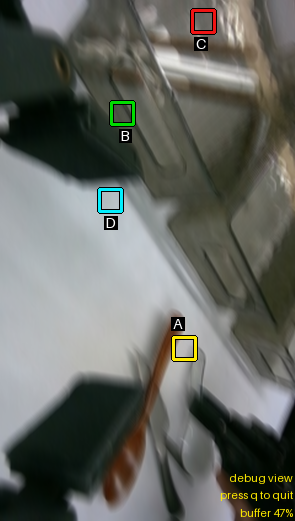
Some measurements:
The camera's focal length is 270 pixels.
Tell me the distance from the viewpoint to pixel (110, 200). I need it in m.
approx. 0.235 m
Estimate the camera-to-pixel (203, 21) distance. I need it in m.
approx. 0.284 m
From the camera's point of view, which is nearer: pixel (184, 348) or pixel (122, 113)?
pixel (122, 113)
